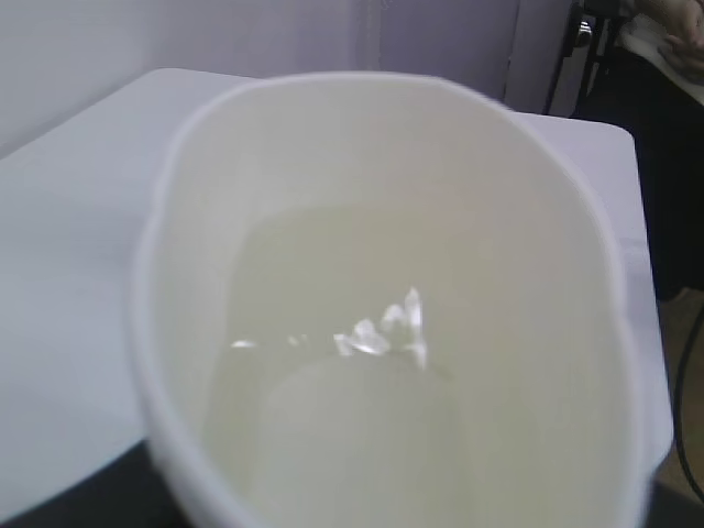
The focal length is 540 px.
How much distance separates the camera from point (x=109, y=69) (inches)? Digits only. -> 26.7
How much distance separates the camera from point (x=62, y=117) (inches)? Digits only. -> 24.7
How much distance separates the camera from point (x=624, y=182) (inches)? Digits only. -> 19.9
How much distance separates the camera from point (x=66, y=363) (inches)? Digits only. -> 13.4
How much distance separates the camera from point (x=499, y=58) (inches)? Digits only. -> 72.0
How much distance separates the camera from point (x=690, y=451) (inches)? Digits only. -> 45.6
